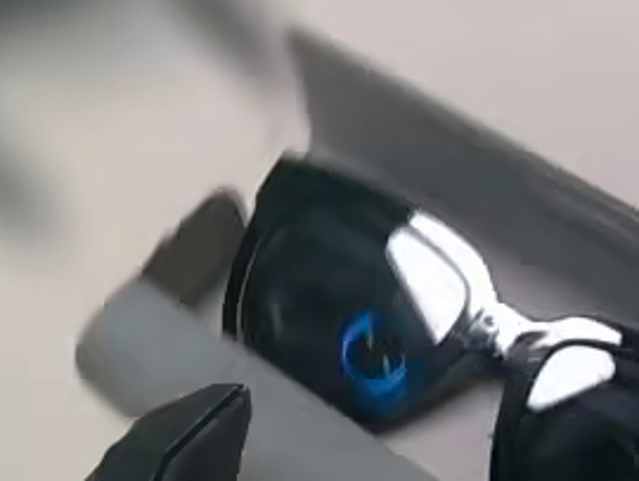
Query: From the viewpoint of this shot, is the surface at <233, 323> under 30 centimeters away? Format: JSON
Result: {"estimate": true}
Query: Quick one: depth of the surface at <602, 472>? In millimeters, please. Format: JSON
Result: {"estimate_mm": 183}
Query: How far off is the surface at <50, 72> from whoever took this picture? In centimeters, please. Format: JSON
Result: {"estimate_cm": 28.0}
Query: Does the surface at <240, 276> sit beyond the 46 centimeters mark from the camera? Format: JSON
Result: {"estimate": false}
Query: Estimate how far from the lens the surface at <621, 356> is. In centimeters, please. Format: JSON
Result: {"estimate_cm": 19.0}
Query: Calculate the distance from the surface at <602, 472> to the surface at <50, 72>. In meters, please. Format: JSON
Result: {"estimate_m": 0.191}
